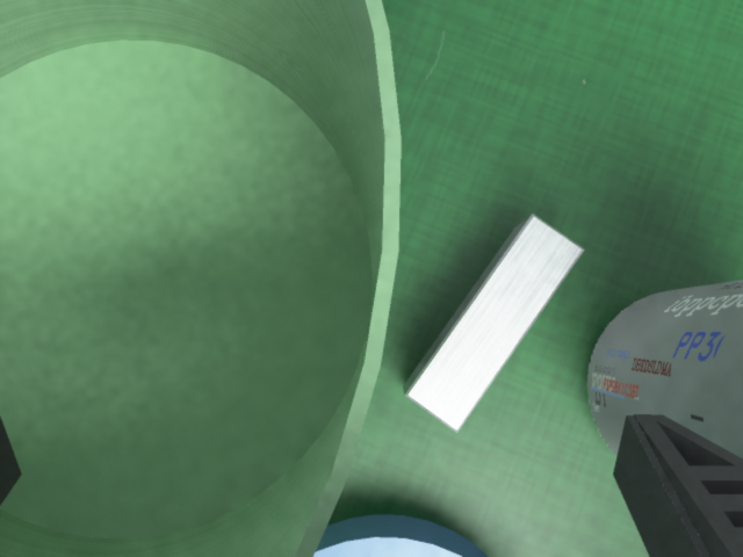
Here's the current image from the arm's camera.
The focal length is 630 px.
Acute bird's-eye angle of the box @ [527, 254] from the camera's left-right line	54 deg
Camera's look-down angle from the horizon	85 deg
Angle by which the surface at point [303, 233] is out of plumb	90 deg
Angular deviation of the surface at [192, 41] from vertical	3 deg
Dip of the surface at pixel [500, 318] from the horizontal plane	0 deg
